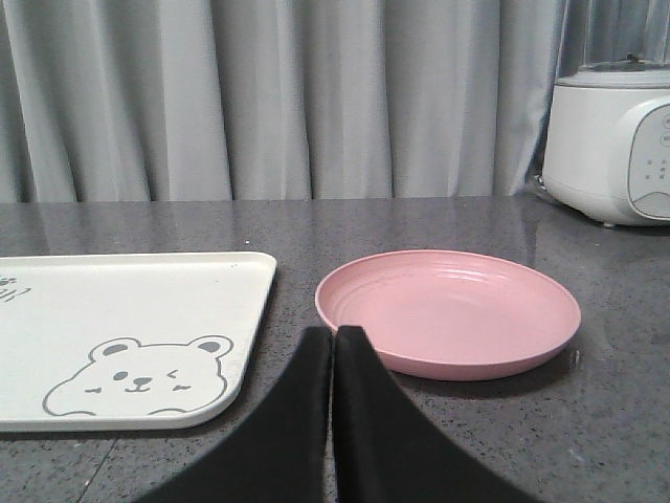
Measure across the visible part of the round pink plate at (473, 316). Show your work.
True size ≈ 18.3 cm
Opposite edges: (319, 309), (579, 321)
Size in pixels = sqrt((579 - 319)^2 + (321 - 309)^2) = 260 px
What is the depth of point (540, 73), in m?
0.741
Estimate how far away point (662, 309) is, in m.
0.433
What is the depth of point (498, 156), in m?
0.789
